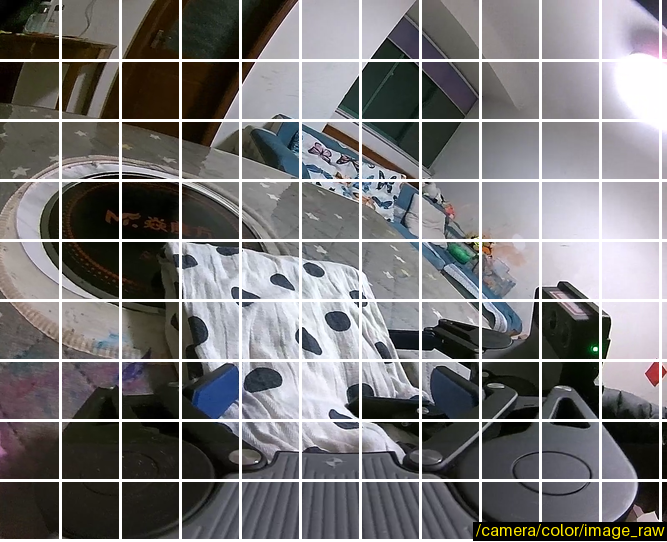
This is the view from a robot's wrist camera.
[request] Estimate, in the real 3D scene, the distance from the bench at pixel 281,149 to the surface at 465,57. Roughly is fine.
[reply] 2.7 metres
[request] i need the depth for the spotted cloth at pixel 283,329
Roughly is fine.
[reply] 0.2 metres
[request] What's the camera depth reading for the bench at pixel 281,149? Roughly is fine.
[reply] 1.6 metres
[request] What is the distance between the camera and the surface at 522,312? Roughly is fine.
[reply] 2.7 metres
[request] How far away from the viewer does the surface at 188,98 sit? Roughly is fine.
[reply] 1.8 metres
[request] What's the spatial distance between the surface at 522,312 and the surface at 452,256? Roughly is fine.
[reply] 0.9 metres
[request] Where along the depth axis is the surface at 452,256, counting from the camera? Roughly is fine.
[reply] 3.0 metres
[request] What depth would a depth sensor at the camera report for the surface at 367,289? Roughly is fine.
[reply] 0.3 metres
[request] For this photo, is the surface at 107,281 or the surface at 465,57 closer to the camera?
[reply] the surface at 107,281
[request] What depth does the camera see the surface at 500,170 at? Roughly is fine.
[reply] 3.0 metres
